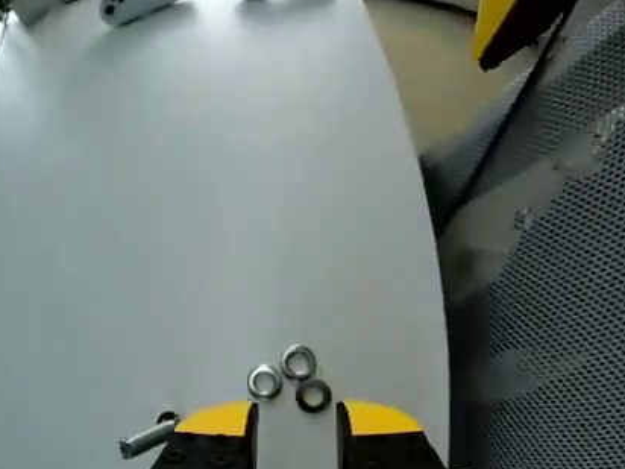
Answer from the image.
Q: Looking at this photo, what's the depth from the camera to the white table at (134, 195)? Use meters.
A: approximately 0.199 m
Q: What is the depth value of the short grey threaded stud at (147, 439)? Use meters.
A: approximately 0.108 m
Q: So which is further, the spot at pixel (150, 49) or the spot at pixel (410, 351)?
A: the spot at pixel (150, 49)
